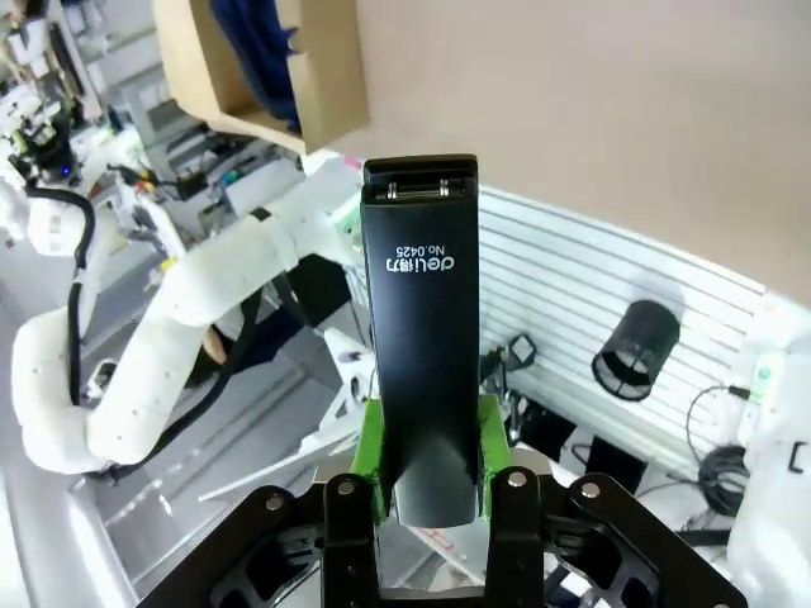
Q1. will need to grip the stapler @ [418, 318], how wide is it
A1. Somewhere near 26 millimetres.

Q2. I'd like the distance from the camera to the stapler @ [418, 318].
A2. Depth: 113 millimetres.

